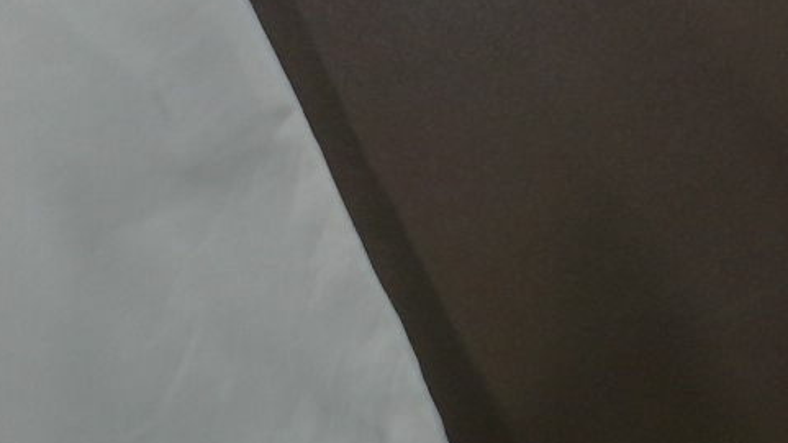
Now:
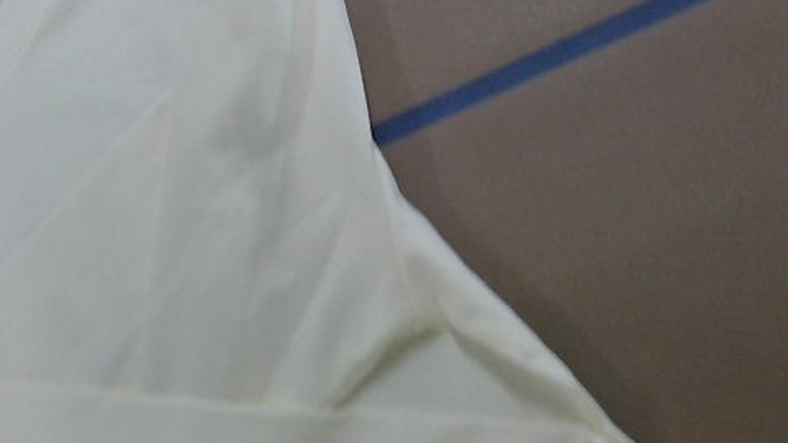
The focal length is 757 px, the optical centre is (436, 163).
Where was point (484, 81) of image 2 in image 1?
out of view
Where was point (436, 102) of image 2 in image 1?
out of view
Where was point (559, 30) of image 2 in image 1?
out of view
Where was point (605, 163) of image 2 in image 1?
out of view
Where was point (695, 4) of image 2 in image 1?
out of view
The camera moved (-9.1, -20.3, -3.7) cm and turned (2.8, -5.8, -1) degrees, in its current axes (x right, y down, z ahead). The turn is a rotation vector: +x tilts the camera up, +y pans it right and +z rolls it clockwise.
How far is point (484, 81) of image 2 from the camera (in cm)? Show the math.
In image 1: out of view, so can't triangulate
Estimated depth ≈ 30.4 cm
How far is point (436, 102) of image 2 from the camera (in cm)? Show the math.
In image 1: out of view, so can't triangulate
Estimated depth ≈ 30.5 cm
